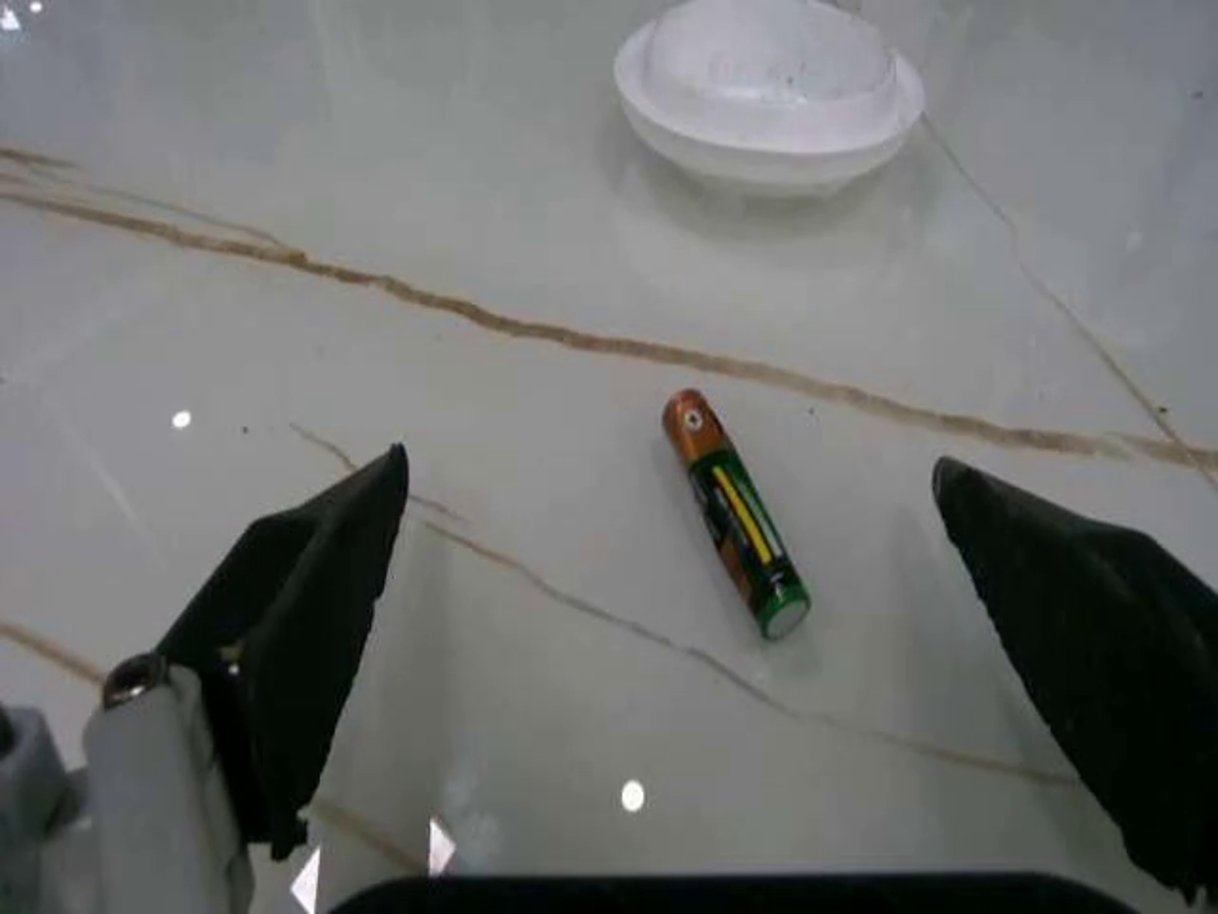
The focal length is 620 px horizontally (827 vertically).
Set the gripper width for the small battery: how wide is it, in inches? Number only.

0.4

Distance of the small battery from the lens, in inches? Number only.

4.5

